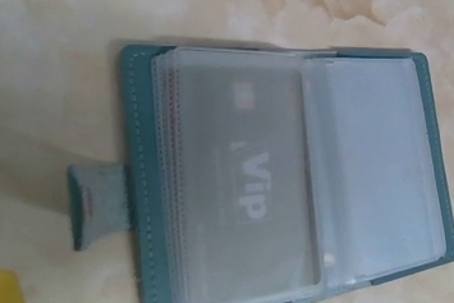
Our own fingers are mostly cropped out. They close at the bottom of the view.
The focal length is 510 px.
Depth-wise, along the approach, the card holder seen at column 288, row 179 lies in front of the fingers by 9.5 centimetres.
The gripper's remaining advance to be level with the grey credit card is 7.7 centimetres.
The horizontal offset in the image from the tool tip to the grey credit card is 0.6 centimetres to the left.
The lateral shift required before the jaws line up with the card holder seen at column 288, row 179 is 1.0 centimetres to the right.
